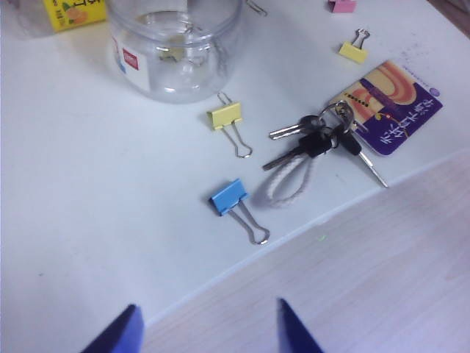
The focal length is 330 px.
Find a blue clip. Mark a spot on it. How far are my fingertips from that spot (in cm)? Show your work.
Where the fingertips would meet: pixel (208, 311), depth ≈ 9.5 cm
Blue clip: pixel (230, 196), depth ≈ 23.6 cm
Forward = object depth - fingertip depth = 23.6 - 9.5 = 14.1 cm
Right of the fingertips ≈ 0.2 cm
Down from the fingertips ≈ -2.4 cm
Distance = √(forward² + right² + down²) = √(14.1² + 0.2² + (-2.4)²) = 14.3 cm
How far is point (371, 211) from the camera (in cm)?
32.6
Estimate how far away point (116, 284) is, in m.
0.21
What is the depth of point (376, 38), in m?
0.35
